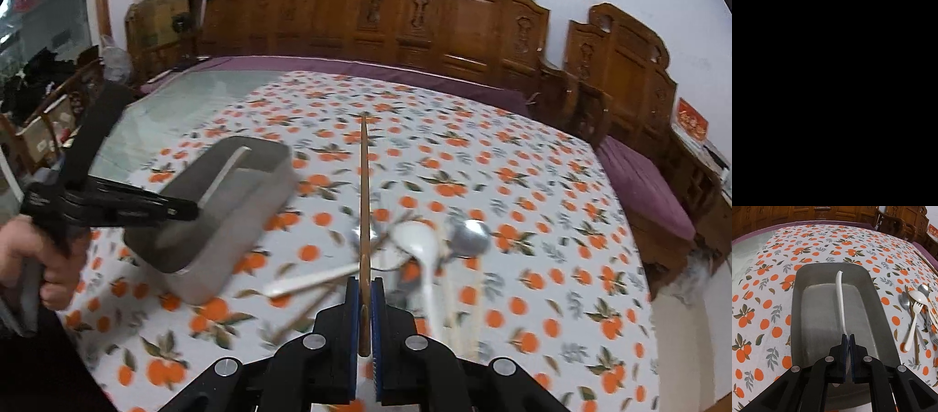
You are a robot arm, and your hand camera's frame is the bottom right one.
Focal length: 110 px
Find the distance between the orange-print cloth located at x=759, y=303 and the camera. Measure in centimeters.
I'd say 18.8cm.
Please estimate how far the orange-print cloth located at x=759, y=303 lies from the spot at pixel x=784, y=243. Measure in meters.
0.258m or so.
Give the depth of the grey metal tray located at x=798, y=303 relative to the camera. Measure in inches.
6.8in or so.
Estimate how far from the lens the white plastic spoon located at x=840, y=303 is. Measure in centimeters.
Roughly 14.4cm from the viewpoint.
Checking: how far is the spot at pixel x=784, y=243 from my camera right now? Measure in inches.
Roughly 12.4in.
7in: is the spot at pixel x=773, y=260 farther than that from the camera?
yes
